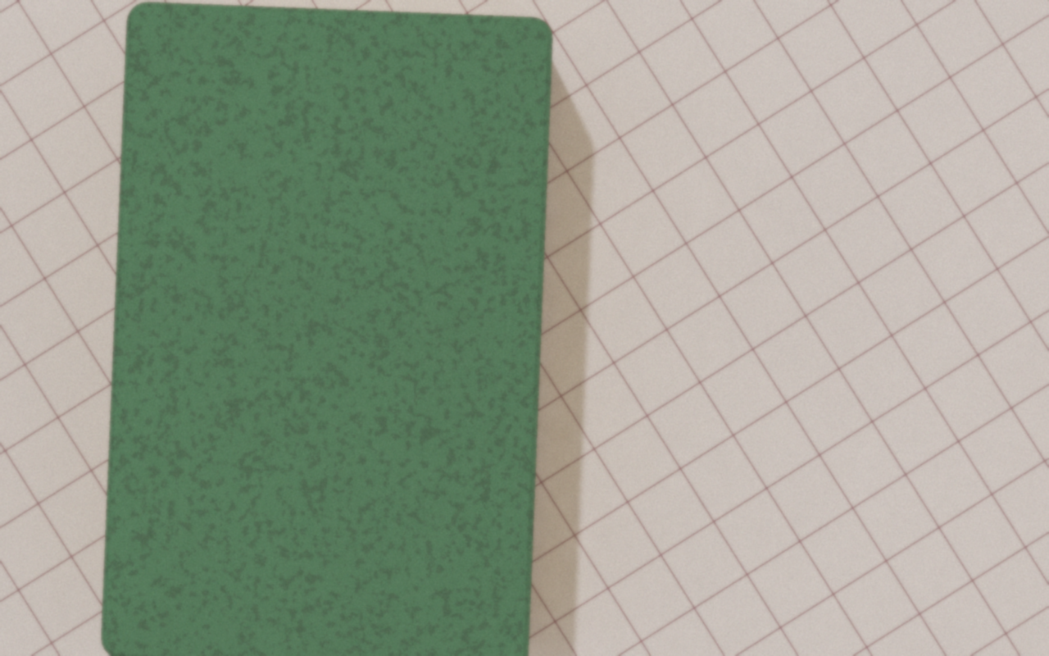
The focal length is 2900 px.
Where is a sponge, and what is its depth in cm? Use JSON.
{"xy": [326, 332], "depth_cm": 49.7}
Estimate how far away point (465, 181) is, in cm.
49.7
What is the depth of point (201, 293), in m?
0.497
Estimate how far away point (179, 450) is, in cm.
49.7
